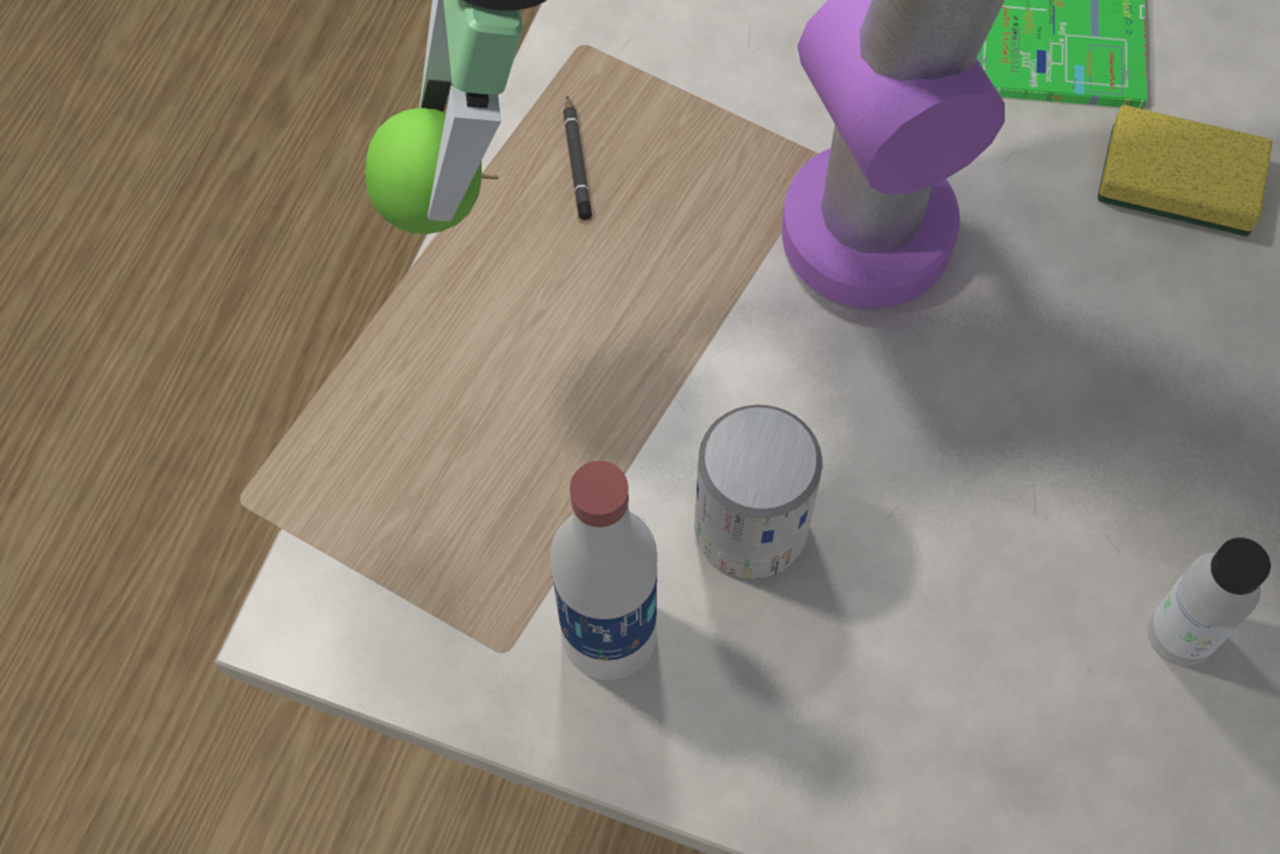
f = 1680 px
1. Is the bottle @ (x=605, y=577) nearer to the point the photo was taken from than pixel (x=1108, y=70)?
(a) Yes
(b) No
a
2. What's the z-distance of the can @ (x=756, y=490) from the camera?
(a) 549mm
(b) 987mm
b
3. Between the bottle @ (x=605, y=577) and the can @ (x=756, y=490), what's the distance?
(a) 124mm
(b) 234mm
(c) 66mm
(d) 440mm
a
4. Estimate the camera's range to the sponge @ (x=1185, y=170).
(a) 1972mm
(b) 1184mm
(c) 3285mm
b
